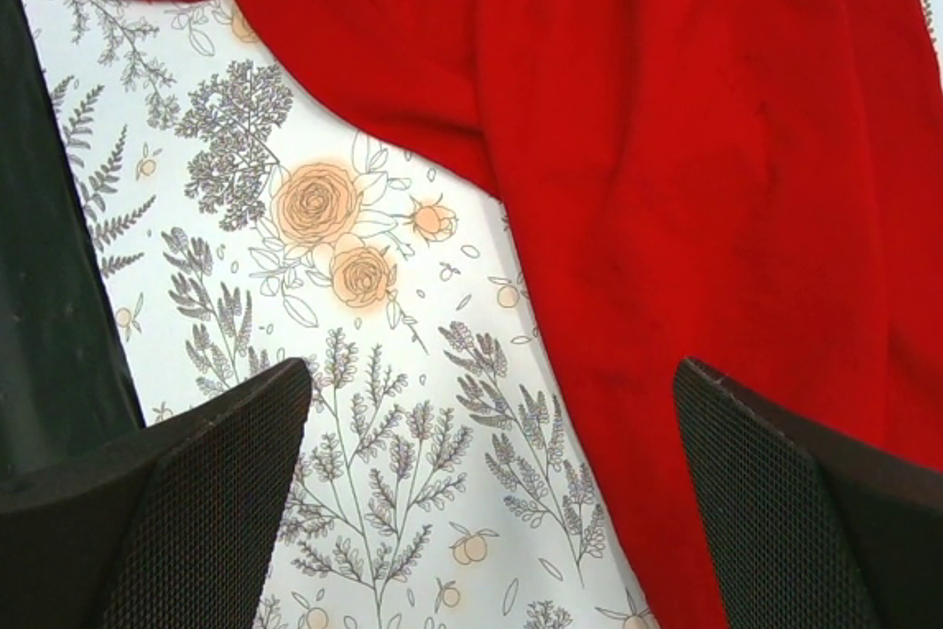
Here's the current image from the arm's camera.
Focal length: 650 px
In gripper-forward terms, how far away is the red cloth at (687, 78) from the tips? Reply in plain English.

Ignoring sideways offset, the red cloth at (687, 78) is ahead of the fingertips along the gripper's axis by 5.6 inches.

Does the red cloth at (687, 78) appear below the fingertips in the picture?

No.

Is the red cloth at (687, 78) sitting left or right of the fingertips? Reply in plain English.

Measured against the claw, the red cloth at (687, 78) lies right.

